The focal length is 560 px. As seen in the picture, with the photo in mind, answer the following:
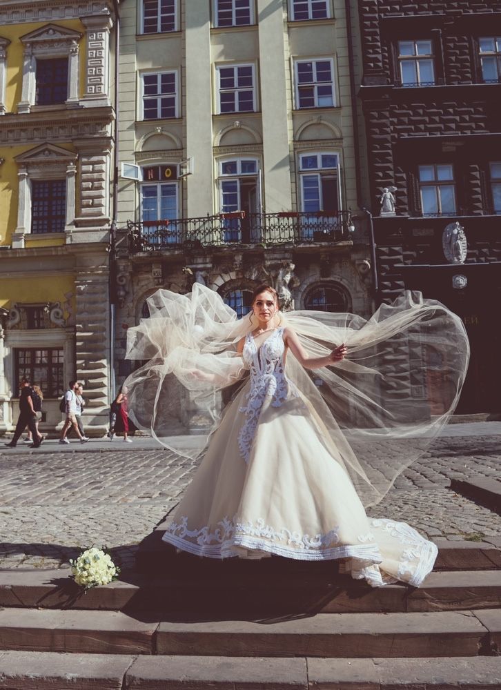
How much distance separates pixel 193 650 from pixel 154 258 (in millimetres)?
16664

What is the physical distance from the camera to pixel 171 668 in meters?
3.01

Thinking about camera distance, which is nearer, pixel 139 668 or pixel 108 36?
pixel 139 668

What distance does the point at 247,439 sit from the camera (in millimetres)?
3768

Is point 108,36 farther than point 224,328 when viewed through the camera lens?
Yes

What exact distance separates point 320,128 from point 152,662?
62.9ft

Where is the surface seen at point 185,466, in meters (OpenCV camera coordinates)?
(-1.18, 2.20, 10.20)

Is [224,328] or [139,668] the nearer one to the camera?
[139,668]

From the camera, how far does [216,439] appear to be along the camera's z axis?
399cm

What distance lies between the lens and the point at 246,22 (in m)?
20.3

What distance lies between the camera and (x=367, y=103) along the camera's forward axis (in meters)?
18.8

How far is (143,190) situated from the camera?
780 inches

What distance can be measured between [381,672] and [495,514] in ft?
9.70

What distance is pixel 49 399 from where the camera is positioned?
748 inches

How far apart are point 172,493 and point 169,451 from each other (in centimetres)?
568

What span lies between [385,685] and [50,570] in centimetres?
242

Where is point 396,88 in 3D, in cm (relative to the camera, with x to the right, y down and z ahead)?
(486, -854, 1878)

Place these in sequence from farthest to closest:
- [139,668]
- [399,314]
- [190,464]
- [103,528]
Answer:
[190,464] > [103,528] > [399,314] > [139,668]

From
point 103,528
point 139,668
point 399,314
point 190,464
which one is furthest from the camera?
point 190,464

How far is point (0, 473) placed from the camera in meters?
9.95

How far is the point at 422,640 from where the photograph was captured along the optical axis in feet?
10.2

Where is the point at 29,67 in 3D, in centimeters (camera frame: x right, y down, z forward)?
(-792, -992, 2020)

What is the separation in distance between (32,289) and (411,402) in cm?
1751
